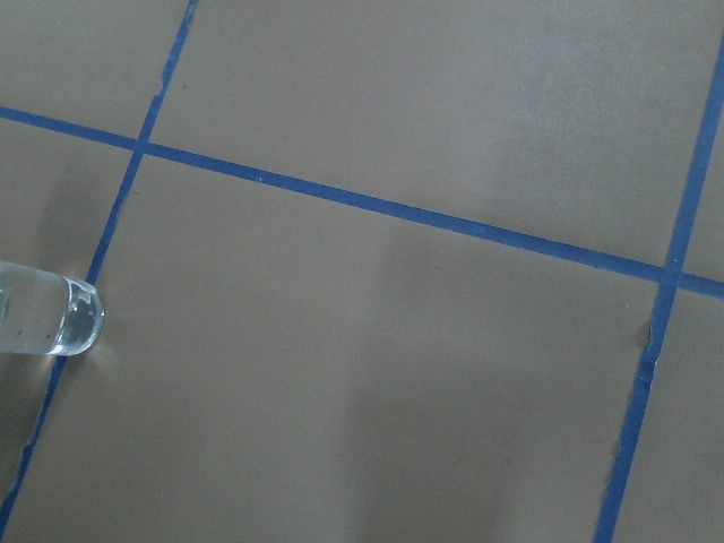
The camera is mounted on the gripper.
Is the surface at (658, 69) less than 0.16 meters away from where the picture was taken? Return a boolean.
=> False
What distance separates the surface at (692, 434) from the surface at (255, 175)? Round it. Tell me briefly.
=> Around 0.34 meters, point to point.
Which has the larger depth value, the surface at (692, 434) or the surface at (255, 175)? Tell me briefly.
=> My answer is the surface at (255, 175).
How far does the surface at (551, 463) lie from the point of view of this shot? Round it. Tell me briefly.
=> That's 0.32 meters.
